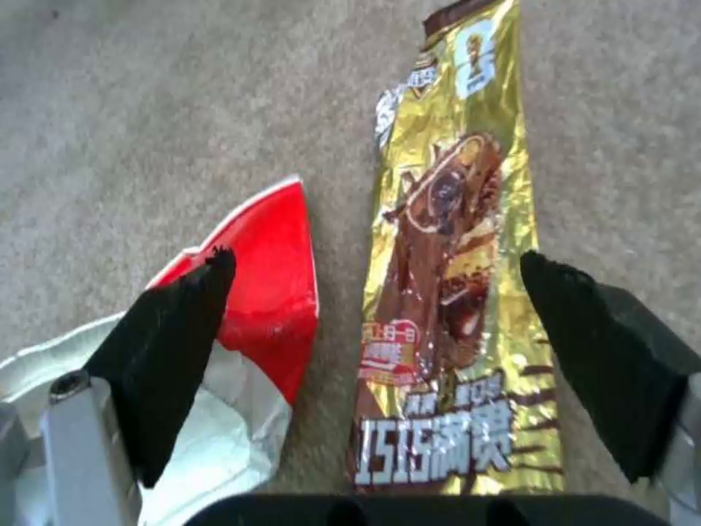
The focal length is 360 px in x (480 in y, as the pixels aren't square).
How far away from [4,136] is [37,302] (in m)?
0.142

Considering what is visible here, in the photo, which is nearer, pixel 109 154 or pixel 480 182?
pixel 480 182

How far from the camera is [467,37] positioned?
0.192 m

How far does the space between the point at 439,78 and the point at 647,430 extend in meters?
0.155

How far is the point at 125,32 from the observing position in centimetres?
29.7

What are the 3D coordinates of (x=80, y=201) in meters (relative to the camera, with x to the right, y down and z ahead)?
(-0.182, -0.033, 0.237)

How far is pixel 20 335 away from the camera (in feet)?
0.660

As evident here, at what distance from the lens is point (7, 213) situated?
0.803ft

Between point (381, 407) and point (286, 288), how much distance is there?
5.4cm

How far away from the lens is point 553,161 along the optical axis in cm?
17.5

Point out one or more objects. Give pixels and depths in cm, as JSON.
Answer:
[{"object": "gold-brown snack wrapper", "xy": [453, 241], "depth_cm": 15.6}, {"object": "red-and-white wrapper", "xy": [271, 285], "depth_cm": 15.3}]

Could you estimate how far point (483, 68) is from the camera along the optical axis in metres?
0.182

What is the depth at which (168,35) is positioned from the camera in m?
0.284

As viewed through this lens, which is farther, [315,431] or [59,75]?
[59,75]

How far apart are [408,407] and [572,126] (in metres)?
0.137

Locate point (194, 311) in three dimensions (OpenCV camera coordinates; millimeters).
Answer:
(-44, 9, 99)

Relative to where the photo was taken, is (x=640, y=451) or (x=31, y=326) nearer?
(x=640, y=451)

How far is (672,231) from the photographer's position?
0.495ft
